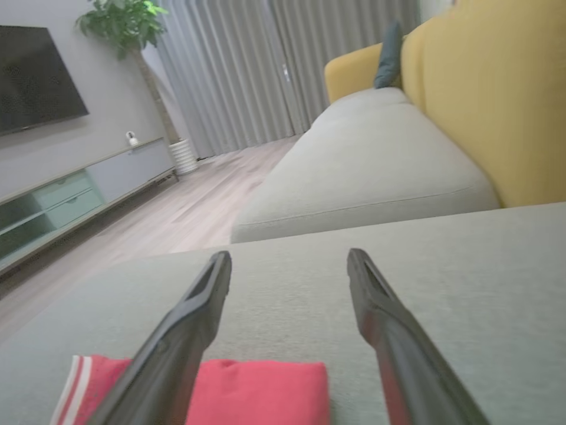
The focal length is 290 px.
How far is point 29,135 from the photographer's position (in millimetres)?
2237

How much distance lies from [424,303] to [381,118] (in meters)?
1.05

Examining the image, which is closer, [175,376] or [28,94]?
[175,376]

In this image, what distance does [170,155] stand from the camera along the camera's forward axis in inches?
132.19

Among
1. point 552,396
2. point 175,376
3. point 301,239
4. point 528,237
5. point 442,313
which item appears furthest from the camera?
point 301,239

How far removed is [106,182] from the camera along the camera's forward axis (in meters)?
2.45

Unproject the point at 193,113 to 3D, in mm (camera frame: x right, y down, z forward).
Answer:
(-1256, -1375, 4181)

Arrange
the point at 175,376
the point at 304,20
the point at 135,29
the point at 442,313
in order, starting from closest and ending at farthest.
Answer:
the point at 175,376, the point at 442,313, the point at 135,29, the point at 304,20

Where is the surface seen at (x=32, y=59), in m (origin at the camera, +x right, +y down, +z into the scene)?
(-1.980, -1.205, 2.313)

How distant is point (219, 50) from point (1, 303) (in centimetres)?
341.2

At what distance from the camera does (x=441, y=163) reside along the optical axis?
0.61 m

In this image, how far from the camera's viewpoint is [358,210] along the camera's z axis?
1.878ft

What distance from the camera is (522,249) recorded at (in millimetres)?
264

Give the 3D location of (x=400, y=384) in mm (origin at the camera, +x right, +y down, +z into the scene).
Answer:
(26, 38, 61)

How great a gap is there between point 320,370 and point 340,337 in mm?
58

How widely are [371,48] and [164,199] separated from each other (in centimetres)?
223.7

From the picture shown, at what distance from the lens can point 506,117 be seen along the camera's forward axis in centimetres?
49.7

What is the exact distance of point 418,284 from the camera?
25.8 cm

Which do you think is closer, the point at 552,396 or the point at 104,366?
the point at 552,396

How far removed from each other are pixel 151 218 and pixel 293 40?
2.62 meters

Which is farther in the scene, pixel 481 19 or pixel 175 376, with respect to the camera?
pixel 481 19

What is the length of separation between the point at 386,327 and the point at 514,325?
0.19m

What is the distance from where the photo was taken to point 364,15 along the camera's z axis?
3200 millimetres
